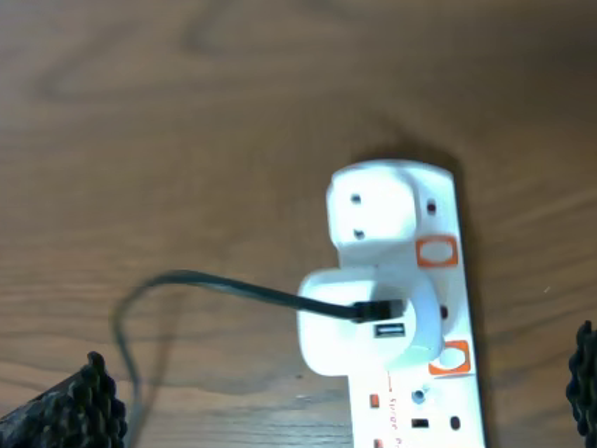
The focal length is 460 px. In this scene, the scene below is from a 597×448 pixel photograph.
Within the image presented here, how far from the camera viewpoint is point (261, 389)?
28.2cm

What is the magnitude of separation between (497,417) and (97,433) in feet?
0.708

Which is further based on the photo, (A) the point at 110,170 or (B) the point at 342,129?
(A) the point at 110,170

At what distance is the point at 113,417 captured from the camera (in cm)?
9.1

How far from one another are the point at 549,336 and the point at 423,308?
87 mm

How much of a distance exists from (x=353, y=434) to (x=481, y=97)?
0.651 feet

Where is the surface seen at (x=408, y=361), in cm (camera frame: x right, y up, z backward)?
(4.9, -6.1, -20.0)

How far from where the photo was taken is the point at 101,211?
1.113 feet

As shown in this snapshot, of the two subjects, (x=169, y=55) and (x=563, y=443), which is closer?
(x=563, y=443)

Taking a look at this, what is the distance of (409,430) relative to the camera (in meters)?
0.223

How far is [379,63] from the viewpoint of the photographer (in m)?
0.278

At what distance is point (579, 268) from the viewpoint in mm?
230

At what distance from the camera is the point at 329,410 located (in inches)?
10.47

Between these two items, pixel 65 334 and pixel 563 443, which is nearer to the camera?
pixel 563 443

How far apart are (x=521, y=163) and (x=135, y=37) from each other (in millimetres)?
286

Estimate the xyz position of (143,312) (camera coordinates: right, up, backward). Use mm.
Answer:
(-104, -60, -317)

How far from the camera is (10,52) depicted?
39.0 cm

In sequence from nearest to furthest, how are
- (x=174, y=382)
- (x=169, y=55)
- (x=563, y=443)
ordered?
(x=563, y=443) → (x=174, y=382) → (x=169, y=55)

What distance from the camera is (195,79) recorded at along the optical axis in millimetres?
324

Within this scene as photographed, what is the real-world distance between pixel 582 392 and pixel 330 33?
10.26 inches

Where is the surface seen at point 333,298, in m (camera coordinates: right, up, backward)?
(0.017, -0.034, -0.211)

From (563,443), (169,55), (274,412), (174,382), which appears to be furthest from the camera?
(169,55)

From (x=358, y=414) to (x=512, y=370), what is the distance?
85mm
